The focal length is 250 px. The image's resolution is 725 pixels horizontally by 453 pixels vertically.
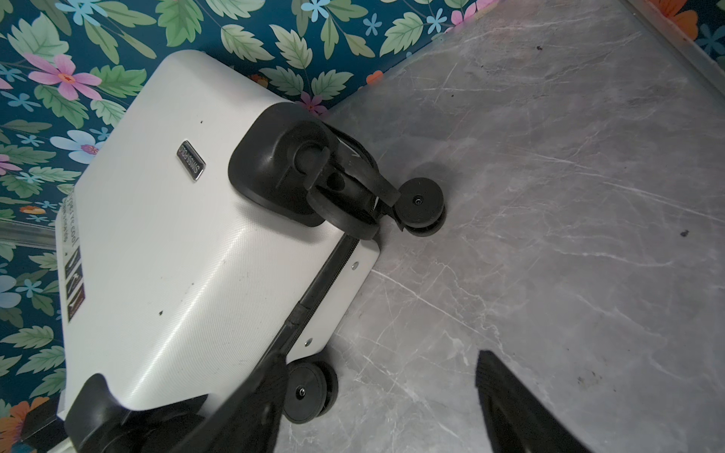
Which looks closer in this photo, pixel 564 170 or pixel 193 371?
pixel 193 371

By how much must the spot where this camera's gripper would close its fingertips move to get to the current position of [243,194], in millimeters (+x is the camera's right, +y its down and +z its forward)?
(-87, -66, 73)

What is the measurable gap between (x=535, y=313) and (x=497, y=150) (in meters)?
0.176

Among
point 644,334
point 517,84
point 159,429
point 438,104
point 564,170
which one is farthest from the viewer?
point 438,104

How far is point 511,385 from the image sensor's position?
2.87 inches

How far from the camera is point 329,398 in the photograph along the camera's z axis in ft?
0.965

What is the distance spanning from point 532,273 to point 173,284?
31.1cm

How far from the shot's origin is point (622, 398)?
210 millimetres

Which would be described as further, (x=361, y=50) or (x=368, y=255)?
(x=361, y=50)

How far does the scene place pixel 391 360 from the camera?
0.302 metres

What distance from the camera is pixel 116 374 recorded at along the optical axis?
0.174 metres

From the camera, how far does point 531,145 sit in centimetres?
29.4

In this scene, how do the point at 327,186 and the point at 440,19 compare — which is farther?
the point at 440,19

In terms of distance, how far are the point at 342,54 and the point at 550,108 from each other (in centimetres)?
30.6

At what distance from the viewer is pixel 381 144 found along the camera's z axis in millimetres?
392

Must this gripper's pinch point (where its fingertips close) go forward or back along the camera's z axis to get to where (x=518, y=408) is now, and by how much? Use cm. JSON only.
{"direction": "back", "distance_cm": 2.9}

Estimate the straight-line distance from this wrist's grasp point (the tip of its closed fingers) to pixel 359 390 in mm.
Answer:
261

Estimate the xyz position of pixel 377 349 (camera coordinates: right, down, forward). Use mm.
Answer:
(-1, 150, 314)

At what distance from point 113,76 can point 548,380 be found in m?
0.655

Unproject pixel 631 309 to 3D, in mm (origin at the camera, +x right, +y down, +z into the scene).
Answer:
(221, 74, 221)

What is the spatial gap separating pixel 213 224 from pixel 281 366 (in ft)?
0.387

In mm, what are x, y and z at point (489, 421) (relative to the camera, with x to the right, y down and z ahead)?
(36, 62, 82)

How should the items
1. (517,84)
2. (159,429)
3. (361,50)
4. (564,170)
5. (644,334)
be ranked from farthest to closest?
(361,50), (517,84), (564,170), (644,334), (159,429)

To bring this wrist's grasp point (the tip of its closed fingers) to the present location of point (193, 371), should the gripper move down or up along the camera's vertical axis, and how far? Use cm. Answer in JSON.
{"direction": "down", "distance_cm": 5.2}

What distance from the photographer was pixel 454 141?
34.0cm

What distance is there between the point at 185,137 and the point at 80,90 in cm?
33.6

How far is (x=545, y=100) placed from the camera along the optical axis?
0.301 meters
